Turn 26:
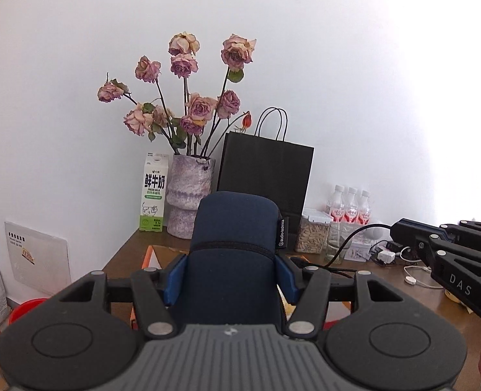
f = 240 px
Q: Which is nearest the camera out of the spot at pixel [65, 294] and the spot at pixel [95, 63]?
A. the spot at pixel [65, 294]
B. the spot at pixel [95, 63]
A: A
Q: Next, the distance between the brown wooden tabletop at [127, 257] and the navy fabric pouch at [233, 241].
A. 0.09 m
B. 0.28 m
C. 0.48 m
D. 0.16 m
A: C
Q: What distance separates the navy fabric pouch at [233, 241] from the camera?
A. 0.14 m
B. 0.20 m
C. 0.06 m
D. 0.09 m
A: A
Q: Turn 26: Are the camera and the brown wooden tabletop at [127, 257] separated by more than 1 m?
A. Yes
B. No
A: B
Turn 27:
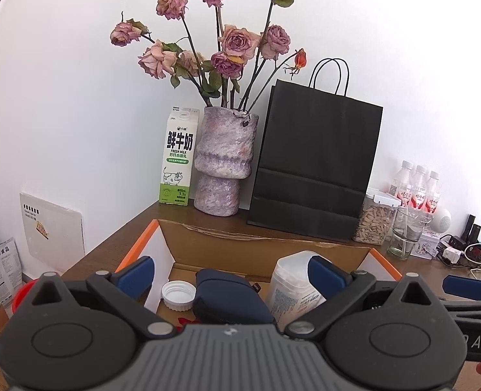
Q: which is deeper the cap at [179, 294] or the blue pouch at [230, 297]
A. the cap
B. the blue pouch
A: A
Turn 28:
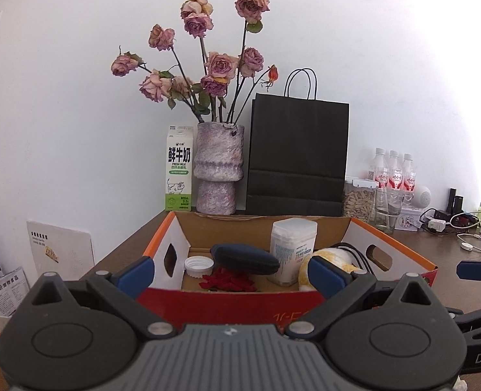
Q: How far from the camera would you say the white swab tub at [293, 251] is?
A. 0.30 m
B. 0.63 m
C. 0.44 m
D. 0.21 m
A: A
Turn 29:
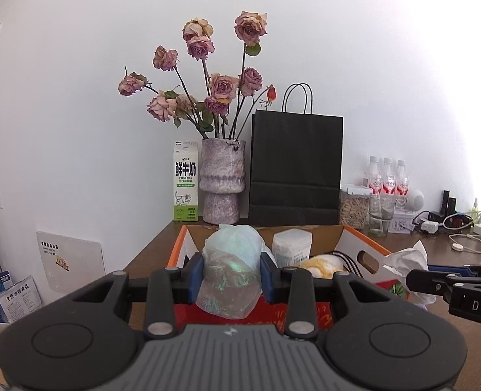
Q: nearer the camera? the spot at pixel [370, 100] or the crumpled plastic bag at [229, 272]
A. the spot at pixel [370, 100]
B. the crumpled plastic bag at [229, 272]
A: B
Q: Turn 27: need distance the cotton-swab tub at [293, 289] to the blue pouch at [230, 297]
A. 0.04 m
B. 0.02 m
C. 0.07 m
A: C
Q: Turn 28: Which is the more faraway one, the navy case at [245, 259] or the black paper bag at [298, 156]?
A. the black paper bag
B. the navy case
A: A
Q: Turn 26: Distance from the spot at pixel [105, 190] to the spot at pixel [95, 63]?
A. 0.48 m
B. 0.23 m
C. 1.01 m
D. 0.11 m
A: A
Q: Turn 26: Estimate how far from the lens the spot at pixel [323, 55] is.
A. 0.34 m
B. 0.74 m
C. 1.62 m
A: B
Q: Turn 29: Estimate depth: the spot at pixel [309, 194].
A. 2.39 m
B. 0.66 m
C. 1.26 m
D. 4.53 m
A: B
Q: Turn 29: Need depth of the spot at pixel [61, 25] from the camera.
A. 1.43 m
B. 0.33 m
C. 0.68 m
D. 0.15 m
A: C
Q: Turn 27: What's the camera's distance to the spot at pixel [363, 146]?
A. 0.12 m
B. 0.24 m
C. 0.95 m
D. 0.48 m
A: D
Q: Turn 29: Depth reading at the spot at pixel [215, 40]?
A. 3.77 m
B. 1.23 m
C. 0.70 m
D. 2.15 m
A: C
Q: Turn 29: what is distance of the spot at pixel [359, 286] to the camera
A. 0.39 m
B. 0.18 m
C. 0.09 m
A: C
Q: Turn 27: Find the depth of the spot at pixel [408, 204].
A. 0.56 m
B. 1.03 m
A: A
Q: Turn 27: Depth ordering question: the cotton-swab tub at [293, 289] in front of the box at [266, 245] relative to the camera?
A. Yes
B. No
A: A
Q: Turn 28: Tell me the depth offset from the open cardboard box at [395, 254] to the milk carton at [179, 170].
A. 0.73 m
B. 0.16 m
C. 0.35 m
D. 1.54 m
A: C
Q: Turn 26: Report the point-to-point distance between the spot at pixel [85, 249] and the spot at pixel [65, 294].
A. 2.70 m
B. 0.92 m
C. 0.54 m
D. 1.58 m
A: B
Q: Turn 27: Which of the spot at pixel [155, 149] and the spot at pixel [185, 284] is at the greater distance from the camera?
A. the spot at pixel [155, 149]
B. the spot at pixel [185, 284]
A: A
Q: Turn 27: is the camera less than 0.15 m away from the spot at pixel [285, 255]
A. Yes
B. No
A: B
